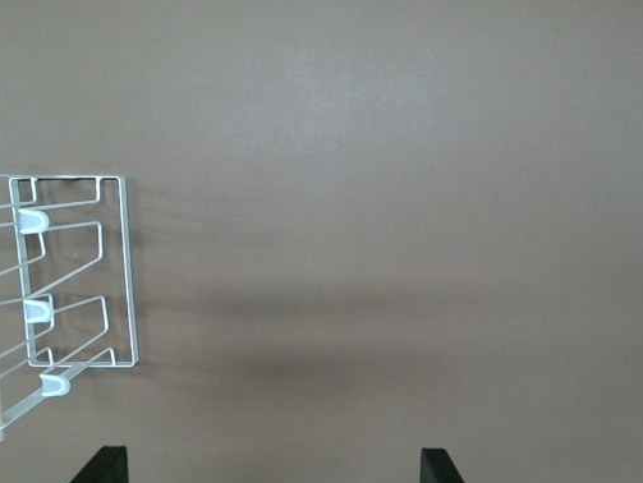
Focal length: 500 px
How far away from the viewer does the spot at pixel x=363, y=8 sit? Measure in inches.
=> Looks like 20.9 inches.
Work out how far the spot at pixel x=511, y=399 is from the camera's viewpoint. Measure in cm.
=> Roughly 58.4 centimeters.
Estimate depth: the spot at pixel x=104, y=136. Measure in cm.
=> 55.3 centimeters or so.
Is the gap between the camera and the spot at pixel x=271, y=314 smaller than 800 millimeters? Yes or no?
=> yes
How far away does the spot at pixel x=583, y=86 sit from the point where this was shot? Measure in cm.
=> Looks like 53.7 centimeters.
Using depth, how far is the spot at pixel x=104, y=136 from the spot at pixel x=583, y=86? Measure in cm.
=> The distance is about 52.2 centimeters.
